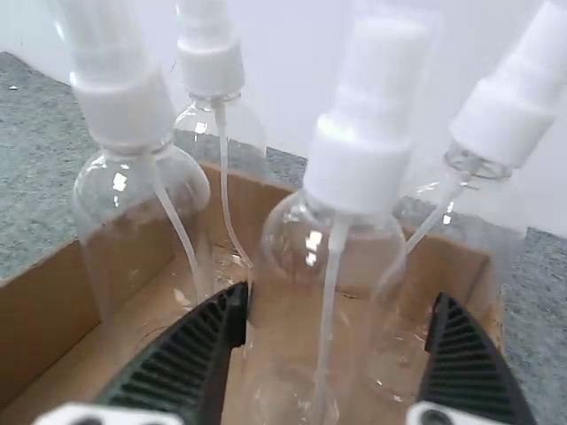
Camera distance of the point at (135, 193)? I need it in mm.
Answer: About 119 mm from the camera.
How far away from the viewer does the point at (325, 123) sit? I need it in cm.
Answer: It's 9 cm away.
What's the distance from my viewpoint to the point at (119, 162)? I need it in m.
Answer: 0.12 m.
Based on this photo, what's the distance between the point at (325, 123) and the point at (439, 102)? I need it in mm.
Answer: About 238 mm apart.
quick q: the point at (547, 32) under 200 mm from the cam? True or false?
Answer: True.
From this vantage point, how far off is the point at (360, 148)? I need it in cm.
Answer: Maybe 9 cm.
